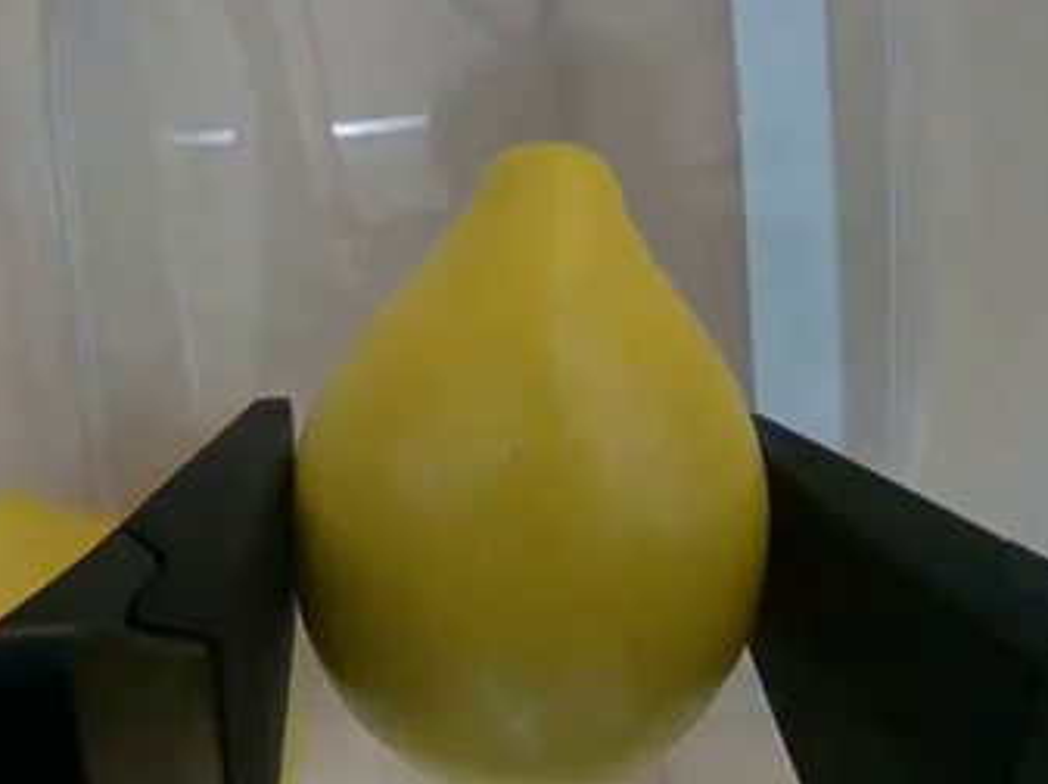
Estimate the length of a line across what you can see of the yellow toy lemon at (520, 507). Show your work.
True span ≈ 4.5 cm
Edge pixels: (393, 295), (664, 746)
Span in pixels = √((664 − 393)² + (746 − 295)²) = 526 px
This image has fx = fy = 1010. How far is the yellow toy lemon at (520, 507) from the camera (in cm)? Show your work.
Distance = focal length × true span ÷ span in pixels = 1010 × 4.5 ÷ 526 = 8.6 cm
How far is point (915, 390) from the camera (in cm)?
14.2
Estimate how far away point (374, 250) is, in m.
0.149
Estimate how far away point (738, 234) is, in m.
0.142
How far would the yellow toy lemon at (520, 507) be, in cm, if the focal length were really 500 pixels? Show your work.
Distance = focal length × true span ÷ span in pixels = 500 × 4.5 ÷ 526 = 4.3 cm
